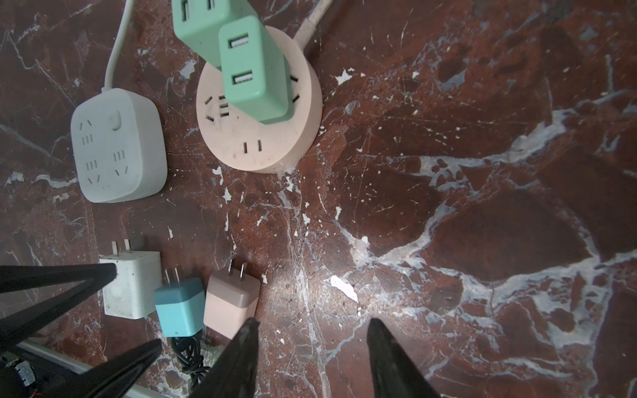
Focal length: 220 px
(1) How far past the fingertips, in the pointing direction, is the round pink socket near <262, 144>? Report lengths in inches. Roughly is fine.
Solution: 4
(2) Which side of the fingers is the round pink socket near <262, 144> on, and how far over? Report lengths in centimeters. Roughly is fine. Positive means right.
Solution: -3
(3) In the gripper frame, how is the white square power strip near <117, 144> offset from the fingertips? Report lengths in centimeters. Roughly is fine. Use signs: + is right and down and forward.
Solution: (-18, -4, 16)
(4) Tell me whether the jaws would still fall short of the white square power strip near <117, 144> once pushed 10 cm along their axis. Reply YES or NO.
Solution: YES
